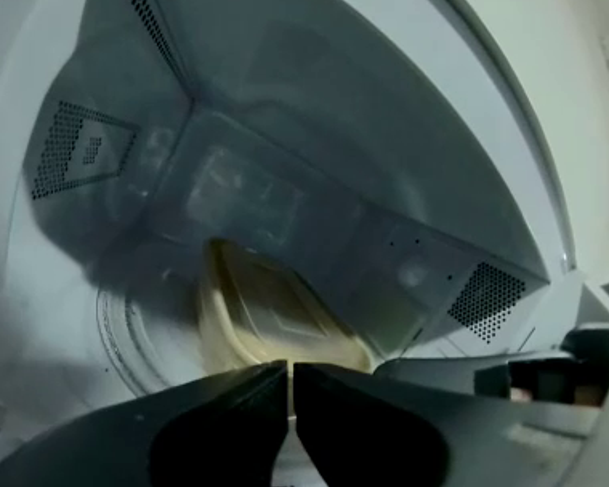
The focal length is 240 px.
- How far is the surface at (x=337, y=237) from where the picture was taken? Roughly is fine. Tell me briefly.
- The z-distance from the camera to the surface at (x=337, y=237) is 37 centimetres.
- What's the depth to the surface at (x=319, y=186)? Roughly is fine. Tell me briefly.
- In this image, the depth of the surface at (x=319, y=186) is roughly 34 centimetres.
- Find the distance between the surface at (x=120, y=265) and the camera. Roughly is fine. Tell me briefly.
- The camera is separated from the surface at (x=120, y=265) by 17 centimetres.
